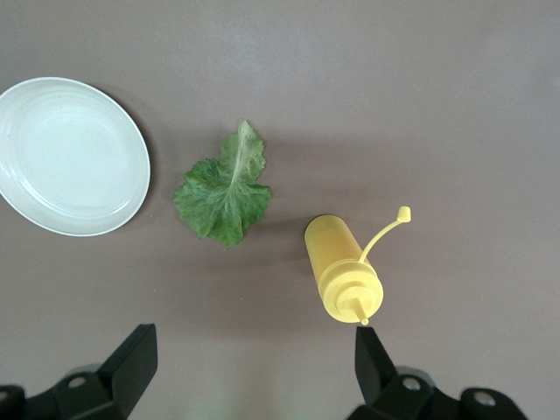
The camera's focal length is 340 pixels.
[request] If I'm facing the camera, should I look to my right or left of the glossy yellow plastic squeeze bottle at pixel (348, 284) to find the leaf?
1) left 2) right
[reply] 2)
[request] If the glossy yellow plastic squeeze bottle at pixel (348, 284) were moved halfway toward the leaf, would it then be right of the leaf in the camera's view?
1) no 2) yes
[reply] 2)
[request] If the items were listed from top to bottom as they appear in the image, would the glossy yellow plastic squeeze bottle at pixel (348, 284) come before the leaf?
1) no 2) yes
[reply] 1)
